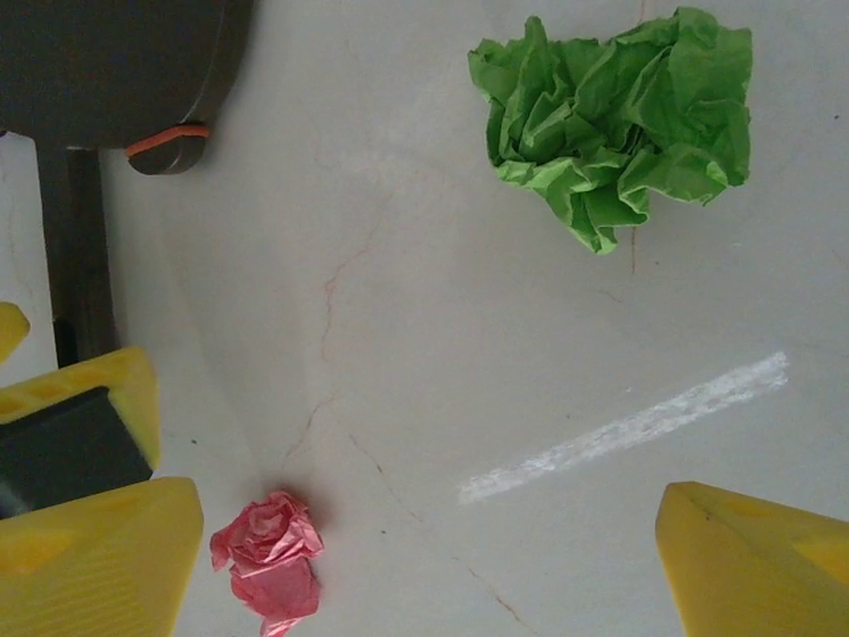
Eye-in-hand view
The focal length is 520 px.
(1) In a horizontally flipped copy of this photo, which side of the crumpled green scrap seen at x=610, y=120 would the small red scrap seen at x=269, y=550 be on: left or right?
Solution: right
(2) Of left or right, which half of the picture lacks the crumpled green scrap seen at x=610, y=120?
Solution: left
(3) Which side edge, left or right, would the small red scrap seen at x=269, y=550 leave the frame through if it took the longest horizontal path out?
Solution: right
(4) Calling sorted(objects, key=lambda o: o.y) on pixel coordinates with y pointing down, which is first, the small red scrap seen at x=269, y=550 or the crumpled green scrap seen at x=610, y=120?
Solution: the crumpled green scrap
